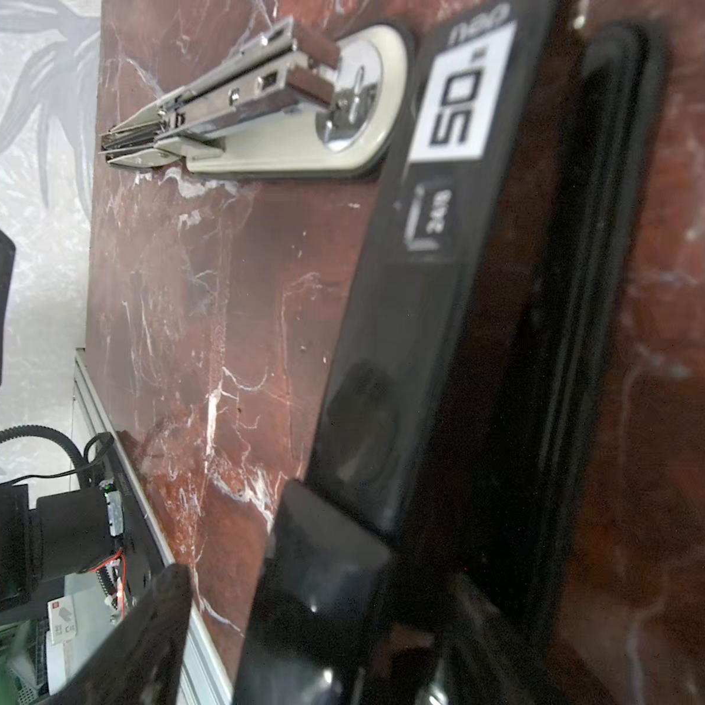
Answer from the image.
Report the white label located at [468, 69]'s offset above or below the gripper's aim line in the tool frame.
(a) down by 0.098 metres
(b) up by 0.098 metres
b
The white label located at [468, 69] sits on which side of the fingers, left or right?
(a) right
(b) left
a
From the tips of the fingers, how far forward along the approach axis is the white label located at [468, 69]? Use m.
0.019 metres
